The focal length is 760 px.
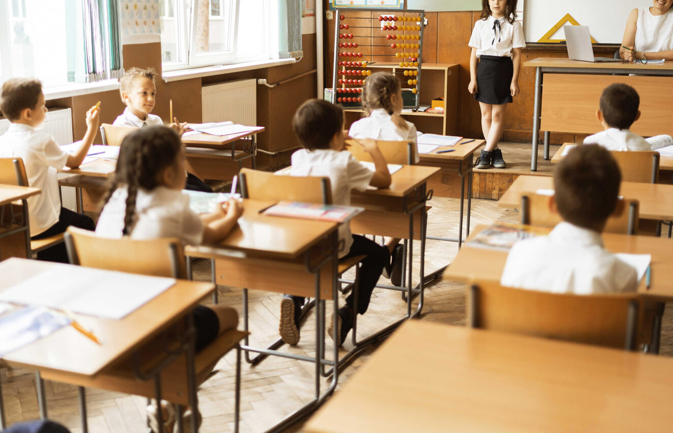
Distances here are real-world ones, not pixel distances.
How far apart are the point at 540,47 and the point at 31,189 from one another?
520 centimetres

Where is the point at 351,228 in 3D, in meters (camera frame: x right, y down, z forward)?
(0.07, 0.05, 3.51)

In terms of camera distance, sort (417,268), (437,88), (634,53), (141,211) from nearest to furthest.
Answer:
(141,211)
(417,268)
(634,53)
(437,88)

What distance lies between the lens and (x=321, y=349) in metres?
3.10

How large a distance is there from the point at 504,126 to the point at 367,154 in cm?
390

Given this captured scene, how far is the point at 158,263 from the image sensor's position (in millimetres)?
1989

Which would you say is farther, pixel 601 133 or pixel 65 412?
pixel 601 133

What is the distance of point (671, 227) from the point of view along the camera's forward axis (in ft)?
12.0

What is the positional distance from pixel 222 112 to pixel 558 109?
105 inches

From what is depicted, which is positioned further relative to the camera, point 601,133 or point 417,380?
point 601,133

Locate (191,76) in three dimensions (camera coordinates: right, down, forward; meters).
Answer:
(-1.11, -1.07, 5.74)

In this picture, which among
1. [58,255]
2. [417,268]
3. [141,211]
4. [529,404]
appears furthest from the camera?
[417,268]

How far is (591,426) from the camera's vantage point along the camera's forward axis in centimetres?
128

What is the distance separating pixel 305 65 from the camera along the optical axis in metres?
7.52

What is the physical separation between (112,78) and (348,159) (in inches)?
102

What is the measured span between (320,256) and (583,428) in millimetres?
1510

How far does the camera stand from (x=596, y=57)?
6.13 meters

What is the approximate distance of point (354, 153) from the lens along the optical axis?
3597 millimetres

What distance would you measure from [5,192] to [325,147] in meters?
1.25

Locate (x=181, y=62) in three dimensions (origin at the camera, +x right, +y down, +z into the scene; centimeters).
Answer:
(-124, -123, 600)

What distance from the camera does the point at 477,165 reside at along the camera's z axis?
6.07 metres

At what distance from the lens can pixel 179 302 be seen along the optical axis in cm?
179

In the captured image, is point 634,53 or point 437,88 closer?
point 634,53
